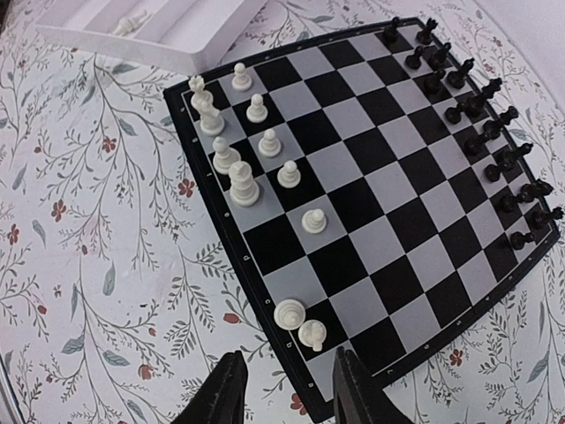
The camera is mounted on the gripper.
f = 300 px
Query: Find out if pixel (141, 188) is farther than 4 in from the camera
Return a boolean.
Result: True
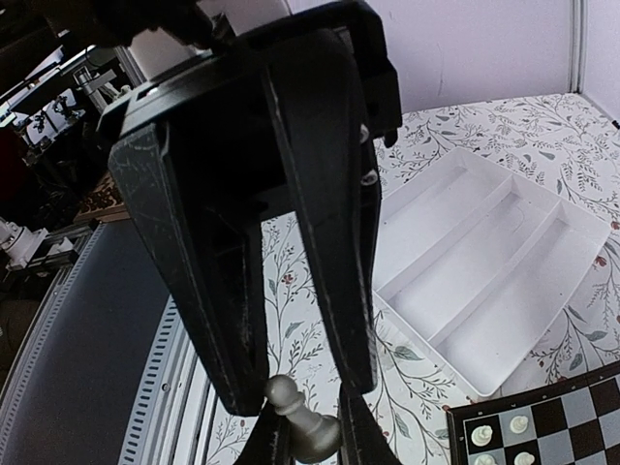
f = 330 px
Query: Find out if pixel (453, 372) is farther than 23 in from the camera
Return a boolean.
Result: False
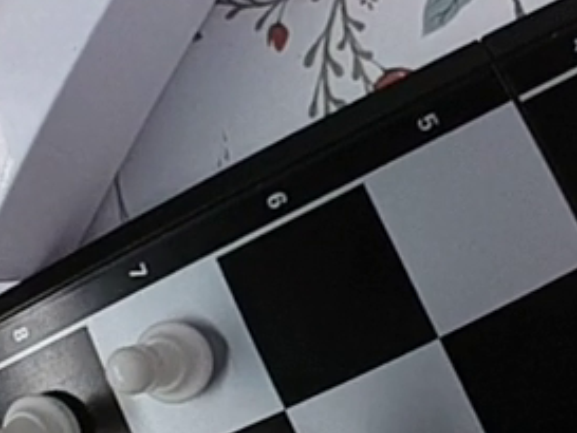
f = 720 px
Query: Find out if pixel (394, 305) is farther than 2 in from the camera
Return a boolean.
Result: True
